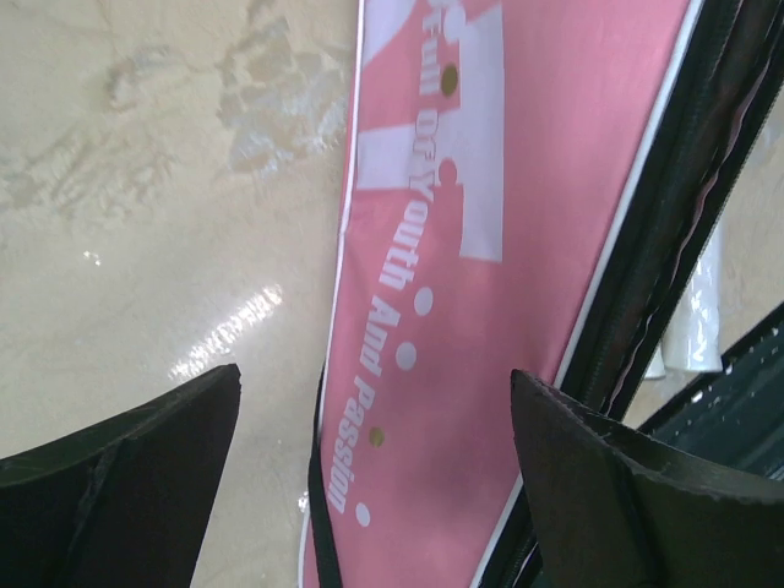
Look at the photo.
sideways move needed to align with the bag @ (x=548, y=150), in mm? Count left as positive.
-50

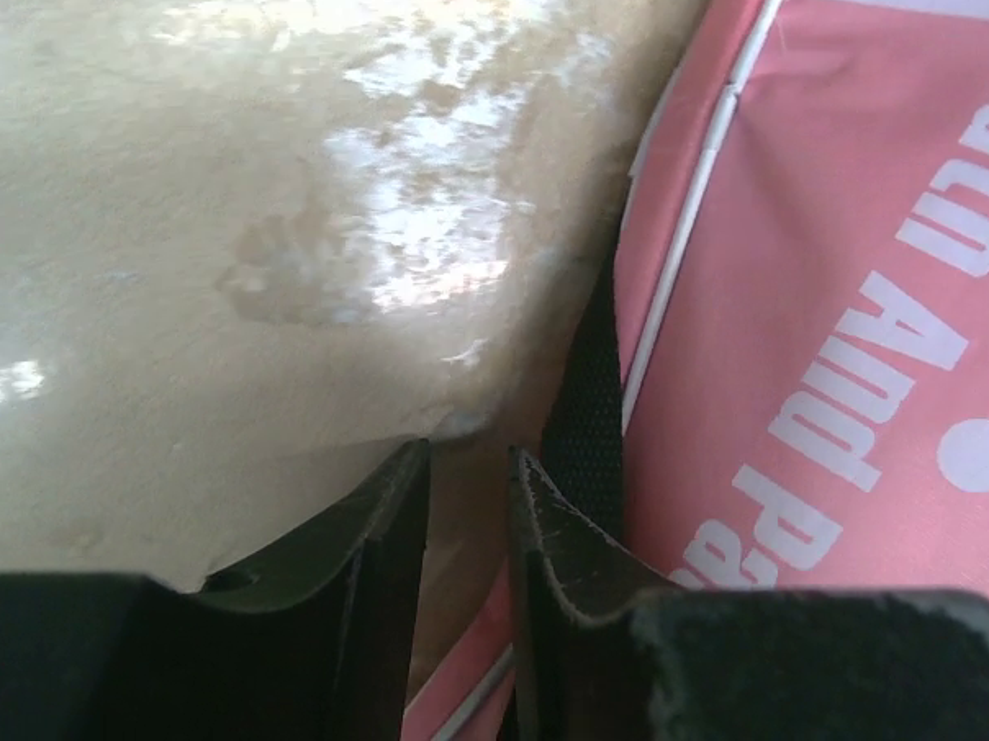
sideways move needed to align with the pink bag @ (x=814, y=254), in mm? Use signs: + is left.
-71

